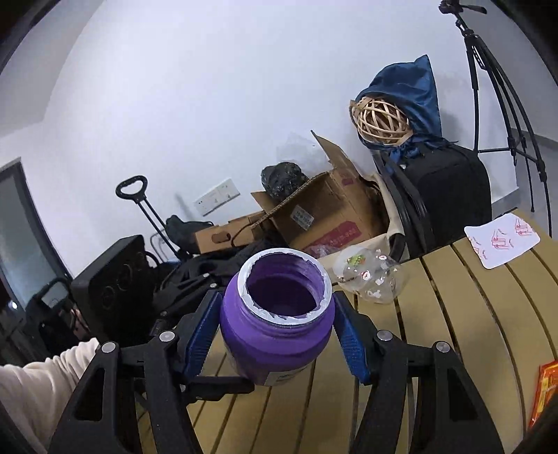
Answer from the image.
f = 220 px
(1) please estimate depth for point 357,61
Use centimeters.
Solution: 54.7 centimeters
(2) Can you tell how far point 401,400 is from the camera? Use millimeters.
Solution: 41 millimeters
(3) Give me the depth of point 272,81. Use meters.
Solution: 0.665 meters
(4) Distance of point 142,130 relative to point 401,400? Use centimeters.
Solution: 128.4 centimeters
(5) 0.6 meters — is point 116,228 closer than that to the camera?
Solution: nope
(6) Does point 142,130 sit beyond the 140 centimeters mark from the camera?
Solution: nope
